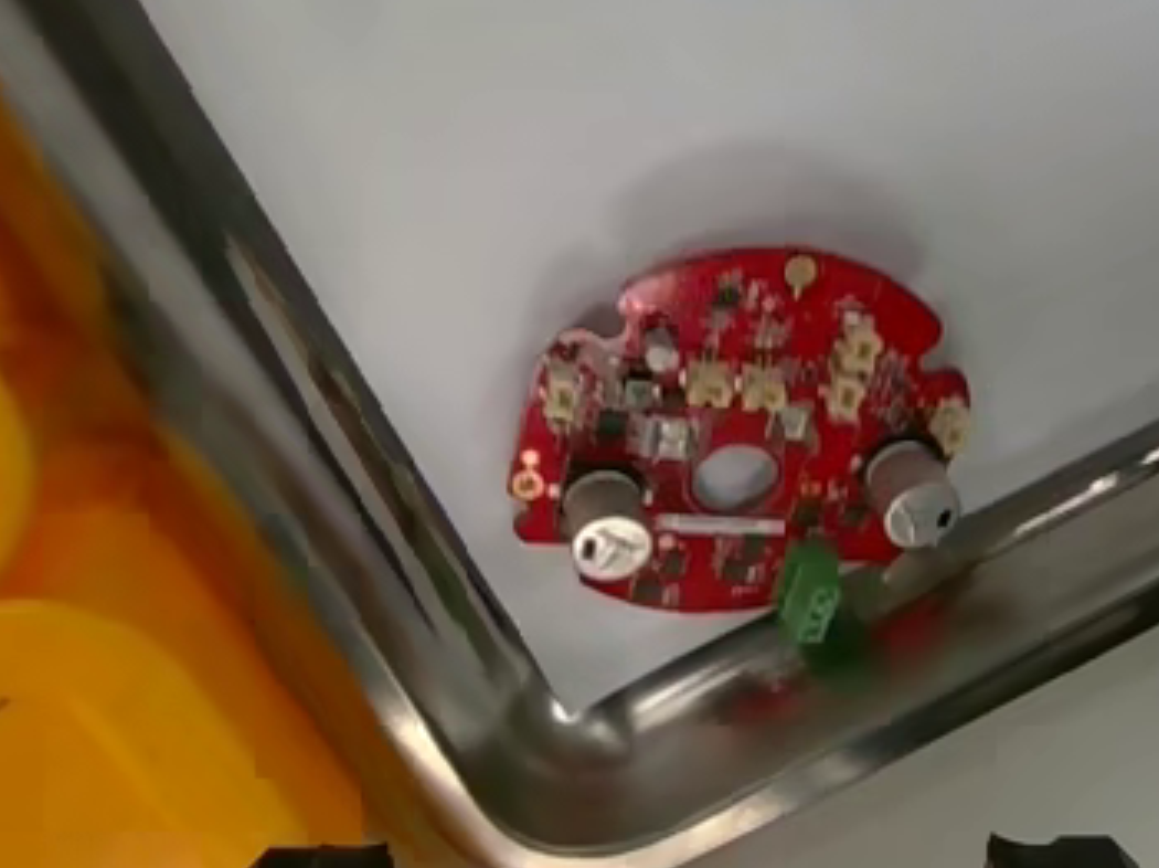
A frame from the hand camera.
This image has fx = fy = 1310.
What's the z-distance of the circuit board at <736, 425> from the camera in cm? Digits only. 26.0
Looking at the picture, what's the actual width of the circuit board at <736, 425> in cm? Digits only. 9.0
